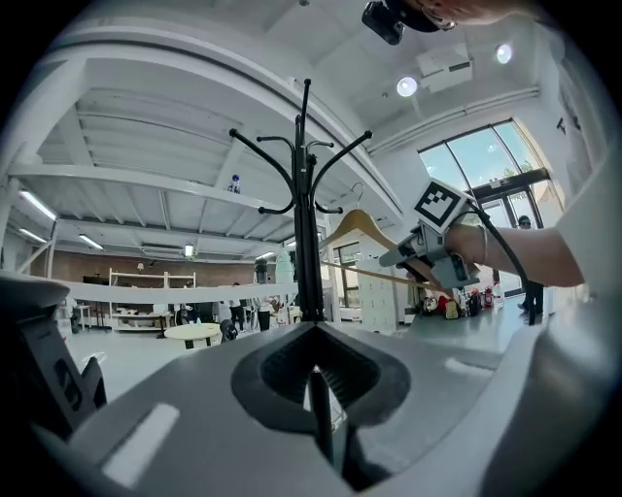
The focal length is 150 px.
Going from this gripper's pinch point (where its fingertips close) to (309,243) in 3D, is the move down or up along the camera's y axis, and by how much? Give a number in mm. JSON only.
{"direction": "up", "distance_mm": 63}

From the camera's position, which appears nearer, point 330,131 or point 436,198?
point 436,198

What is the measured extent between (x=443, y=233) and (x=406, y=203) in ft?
13.08

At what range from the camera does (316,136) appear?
1.11m

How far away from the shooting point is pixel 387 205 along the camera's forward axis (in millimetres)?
2428

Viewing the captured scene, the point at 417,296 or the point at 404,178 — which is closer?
the point at 417,296

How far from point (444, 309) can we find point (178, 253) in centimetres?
657.9

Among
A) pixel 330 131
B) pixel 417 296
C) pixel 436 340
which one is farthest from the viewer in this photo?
pixel 417 296

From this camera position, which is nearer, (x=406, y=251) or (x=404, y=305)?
(x=406, y=251)

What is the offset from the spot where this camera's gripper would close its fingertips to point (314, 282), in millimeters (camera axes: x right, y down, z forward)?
(-5, 20, 186)

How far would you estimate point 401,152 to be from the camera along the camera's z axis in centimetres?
335.8

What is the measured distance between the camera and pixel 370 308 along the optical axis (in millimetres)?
3427

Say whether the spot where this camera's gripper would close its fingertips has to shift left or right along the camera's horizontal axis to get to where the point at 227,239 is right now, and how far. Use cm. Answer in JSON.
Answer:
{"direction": "left", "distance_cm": 69.5}

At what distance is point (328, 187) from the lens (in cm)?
227.6

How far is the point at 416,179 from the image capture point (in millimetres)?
3133

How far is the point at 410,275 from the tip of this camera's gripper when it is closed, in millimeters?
239

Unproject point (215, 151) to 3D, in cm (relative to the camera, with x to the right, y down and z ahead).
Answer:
(-106.6, -104.8, 125.9)

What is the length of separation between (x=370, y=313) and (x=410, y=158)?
429.4 centimetres

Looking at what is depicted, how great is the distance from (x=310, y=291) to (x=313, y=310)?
1.50 inches

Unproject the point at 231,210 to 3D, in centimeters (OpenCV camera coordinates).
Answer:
(-42.3, -19.6, 69.7)

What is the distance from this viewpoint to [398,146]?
11.164 feet

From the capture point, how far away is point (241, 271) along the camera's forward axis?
4.27 meters

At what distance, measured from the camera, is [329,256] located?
0.98 m

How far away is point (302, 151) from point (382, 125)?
5.02 meters

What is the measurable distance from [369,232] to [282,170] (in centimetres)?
25.6

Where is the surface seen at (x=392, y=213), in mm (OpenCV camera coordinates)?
(1624, -707, 2752)

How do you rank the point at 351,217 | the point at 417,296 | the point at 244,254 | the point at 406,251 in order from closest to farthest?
the point at 406,251 < the point at 351,217 < the point at 417,296 < the point at 244,254
